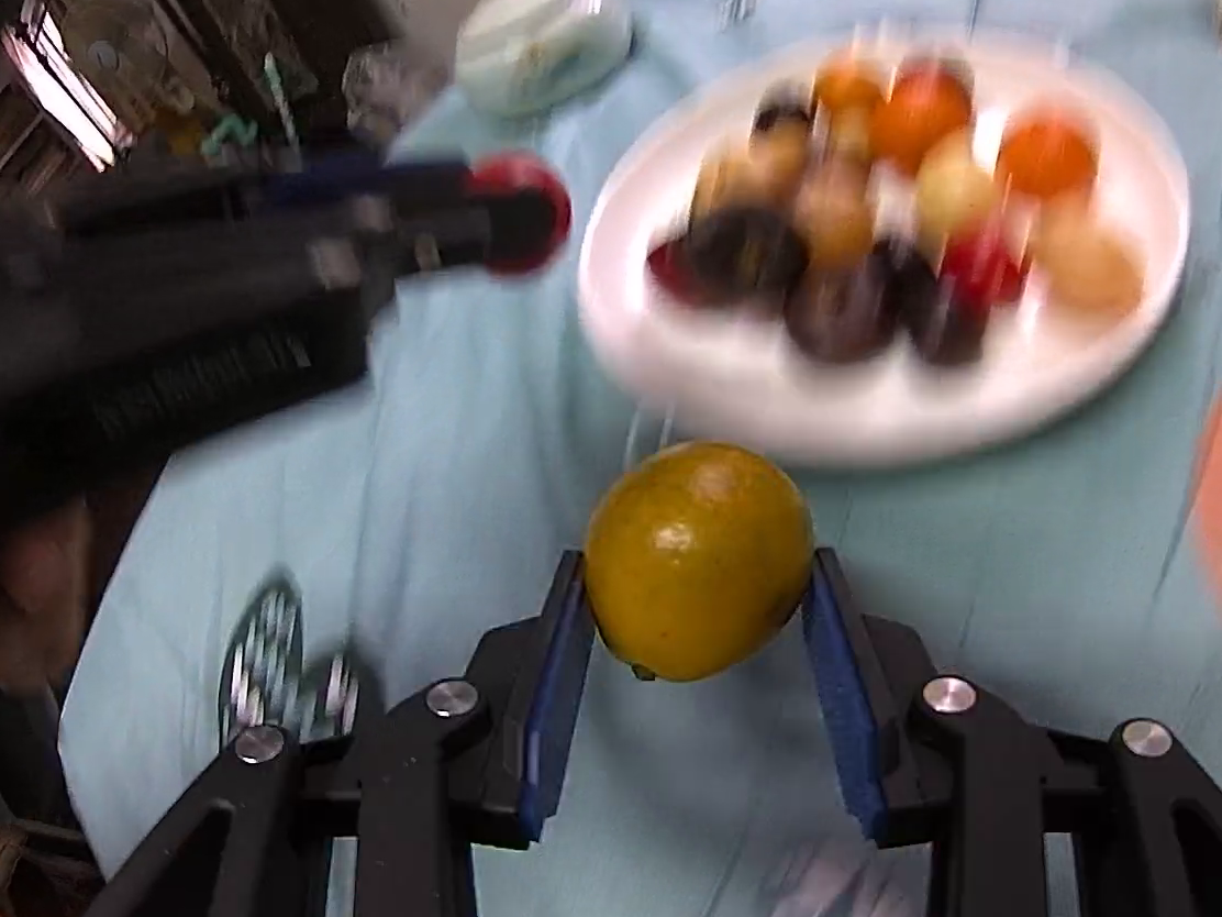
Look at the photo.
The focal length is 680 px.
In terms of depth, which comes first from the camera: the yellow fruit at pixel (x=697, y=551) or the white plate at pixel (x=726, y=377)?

yellow fruit

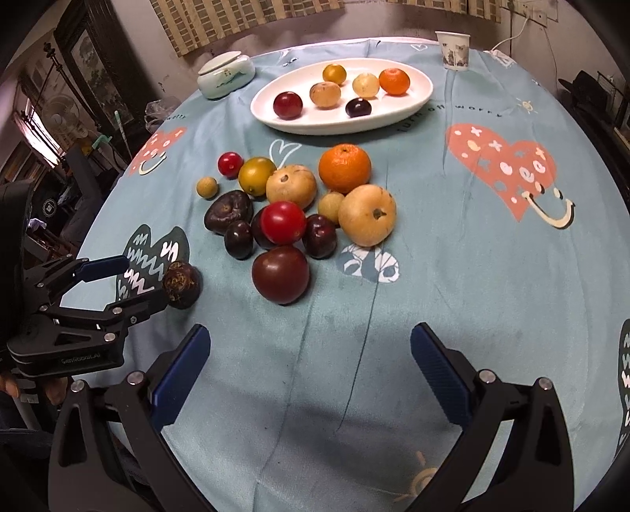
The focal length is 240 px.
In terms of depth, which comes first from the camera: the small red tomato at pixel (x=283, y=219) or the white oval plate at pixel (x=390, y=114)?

small red tomato

